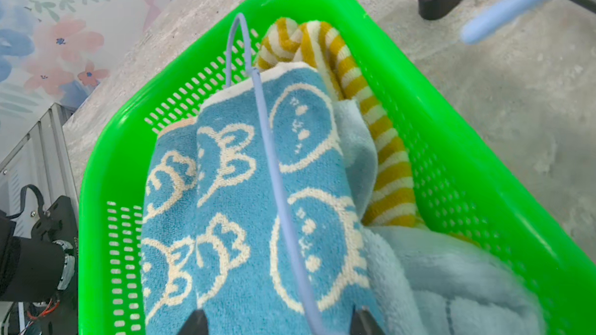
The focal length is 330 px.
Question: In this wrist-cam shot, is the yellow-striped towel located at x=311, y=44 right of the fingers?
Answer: yes

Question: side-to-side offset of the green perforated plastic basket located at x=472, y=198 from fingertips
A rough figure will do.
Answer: right 85 millimeters

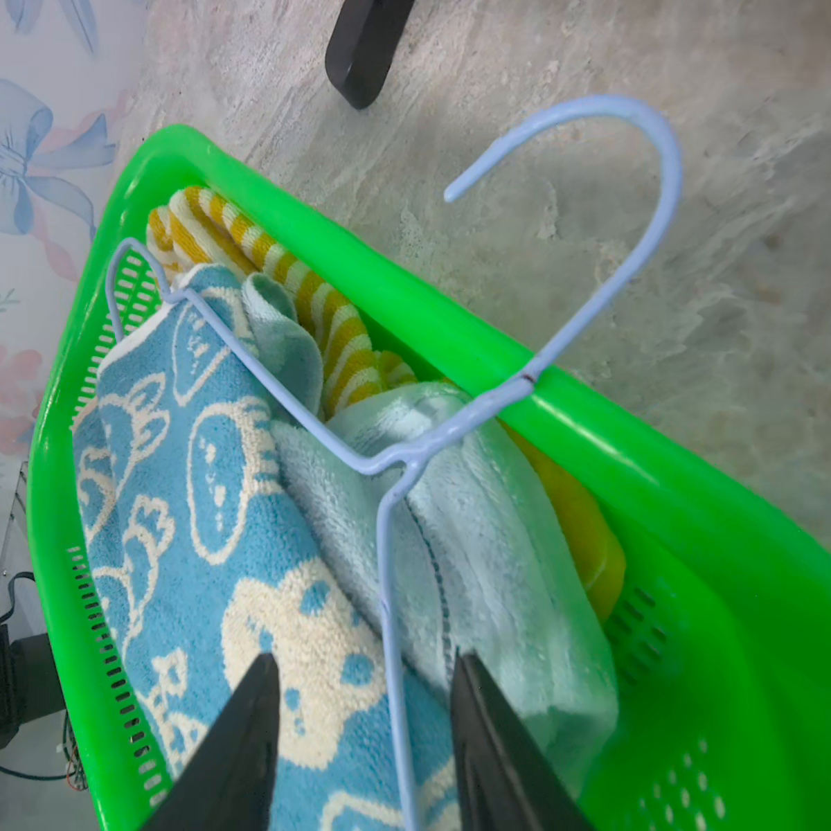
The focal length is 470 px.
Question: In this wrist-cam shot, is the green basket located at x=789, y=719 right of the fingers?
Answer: yes

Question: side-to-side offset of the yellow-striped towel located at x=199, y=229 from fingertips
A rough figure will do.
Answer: left 88 millimeters

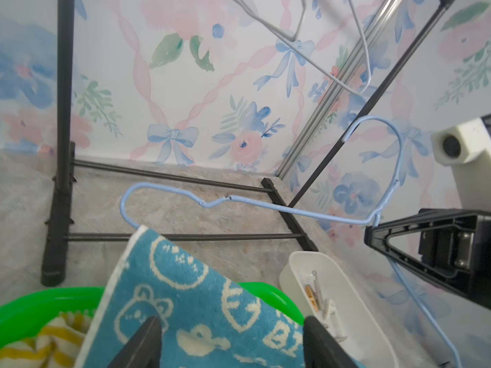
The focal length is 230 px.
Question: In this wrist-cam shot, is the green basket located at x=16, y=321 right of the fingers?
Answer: no

